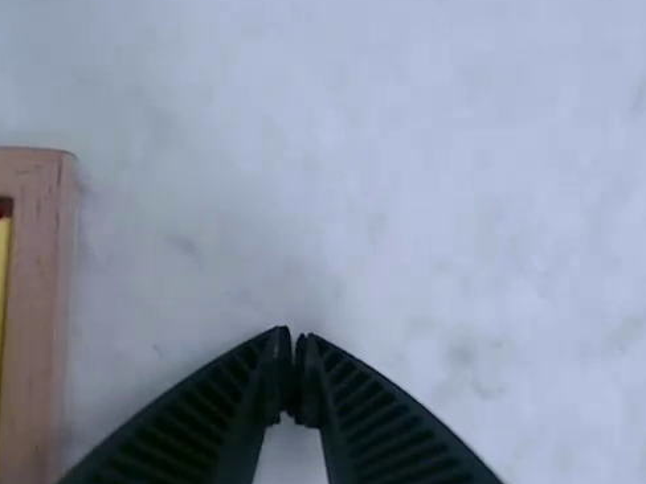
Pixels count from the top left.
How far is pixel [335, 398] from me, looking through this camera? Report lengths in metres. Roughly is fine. It's roughly 0.10 metres from the lens.
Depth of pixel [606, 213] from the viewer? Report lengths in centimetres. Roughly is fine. About 13 centimetres from the camera.
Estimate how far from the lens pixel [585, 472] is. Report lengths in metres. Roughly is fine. I'd say 0.12 metres.
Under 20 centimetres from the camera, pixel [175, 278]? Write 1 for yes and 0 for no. 1
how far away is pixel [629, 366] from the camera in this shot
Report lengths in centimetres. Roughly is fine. The depth is 12 centimetres.
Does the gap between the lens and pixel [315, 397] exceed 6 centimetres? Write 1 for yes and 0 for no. 1
